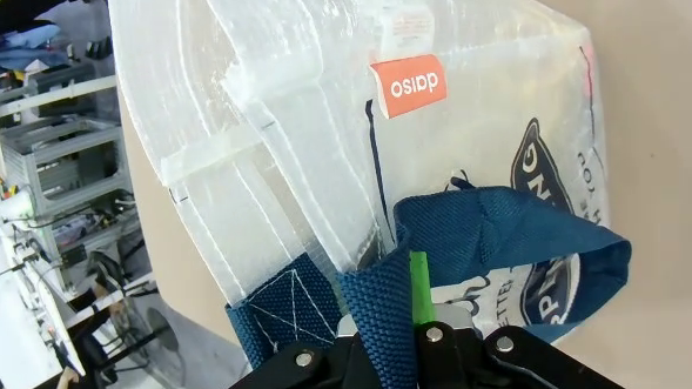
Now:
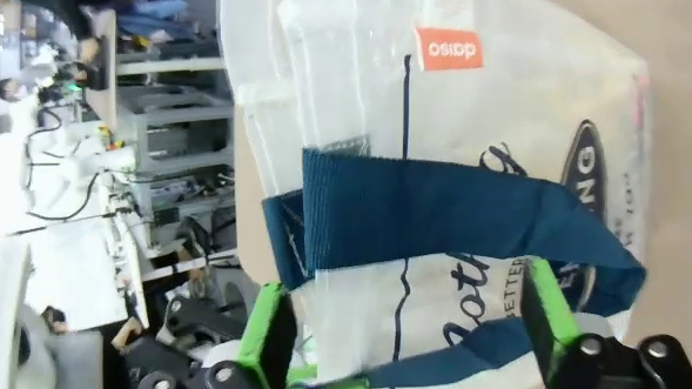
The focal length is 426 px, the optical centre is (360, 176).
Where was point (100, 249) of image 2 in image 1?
[18, 305]
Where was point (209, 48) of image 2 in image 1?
[86, 71]
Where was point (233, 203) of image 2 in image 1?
[136, 228]
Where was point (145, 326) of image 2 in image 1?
[81, 373]
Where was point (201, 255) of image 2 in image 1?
[116, 288]
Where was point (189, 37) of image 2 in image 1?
[65, 62]
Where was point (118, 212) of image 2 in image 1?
[26, 261]
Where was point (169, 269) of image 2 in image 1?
[90, 310]
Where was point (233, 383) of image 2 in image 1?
on the gripper
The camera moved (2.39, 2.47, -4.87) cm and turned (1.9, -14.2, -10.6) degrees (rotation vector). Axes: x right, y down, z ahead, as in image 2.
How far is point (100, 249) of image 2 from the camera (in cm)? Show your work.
Same point in image 1: (18, 305)
Lens distortion: too large to triangulate
Estimated depth ≈ 248.1 cm
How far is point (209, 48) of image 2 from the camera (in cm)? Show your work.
Same point in image 1: (86, 71)
Lens distortion: too large to triangulate
Estimated depth ≈ 288.5 cm
